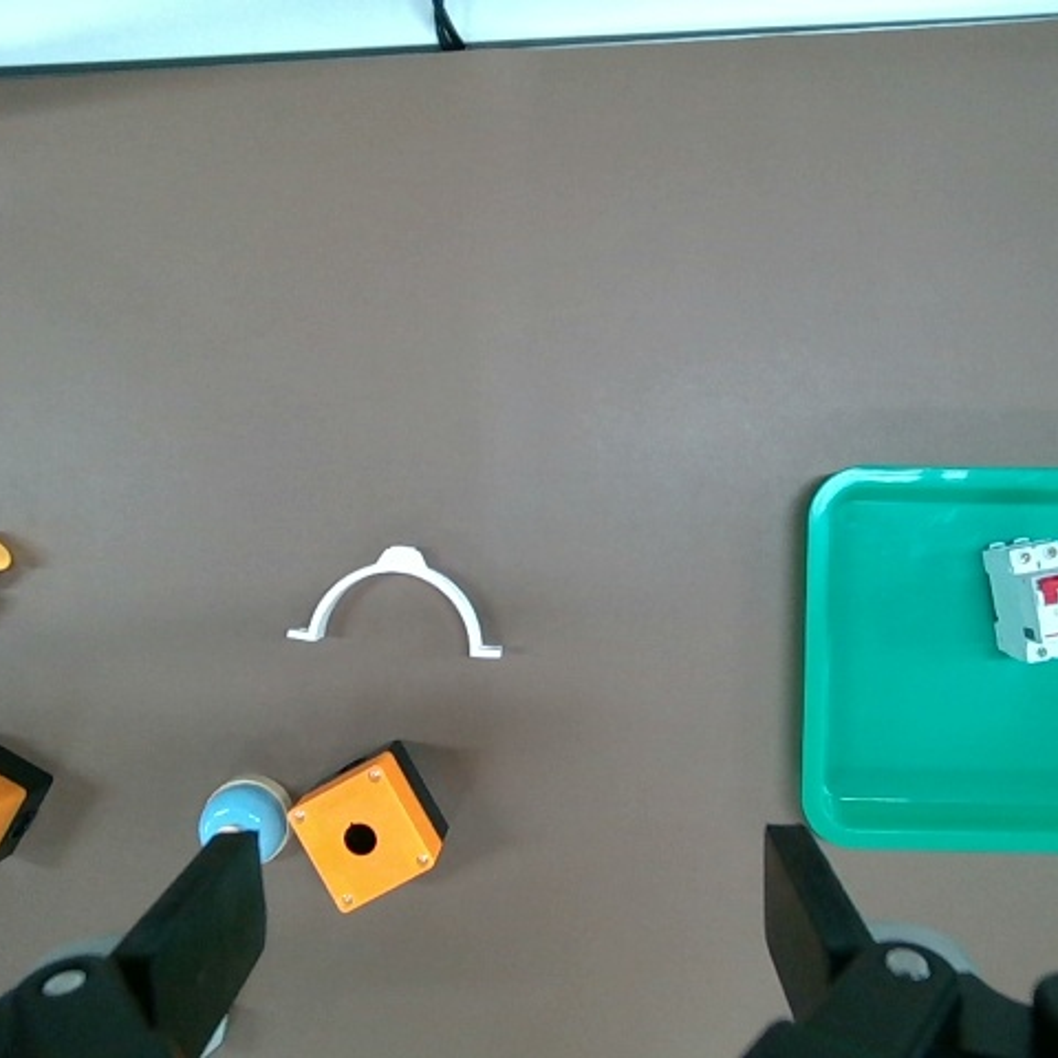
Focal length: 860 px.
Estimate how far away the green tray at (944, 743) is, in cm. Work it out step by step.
Physical span ≈ 26.1 cm
Opposite edges: (1034, 850), (1038, 471)
Span in pixels = √((1038 − 1034)² + (850 − 471)²) = 379 px
Distance = focal length × physical span / span in pixels = 860 × 26.1 / 379 = 59.2 cm
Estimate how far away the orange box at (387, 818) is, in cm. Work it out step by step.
Physical span ≈ 8.6 cm
Opposite edges: (311, 861), (429, 796)
Span in pixels = √((429 − 311)² + (861 − 796)²) = 135 px
Distance = focal length × physical span / span in pixels = 860 × 8.6 / 135 = 54.8 cm
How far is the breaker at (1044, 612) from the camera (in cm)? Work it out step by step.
Physical span ≈ 7.7 cm
Opposite edges: (1032, 541), (1052, 658)
Span in pixels = √((1052 − 1032)² + (658 − 541)²) = 119 px
Distance = focal length × physical span / span in pixels = 860 × 7.7 / 119 = 55.6 cm
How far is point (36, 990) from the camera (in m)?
0.102
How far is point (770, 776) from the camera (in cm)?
61.3
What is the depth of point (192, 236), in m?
0.611
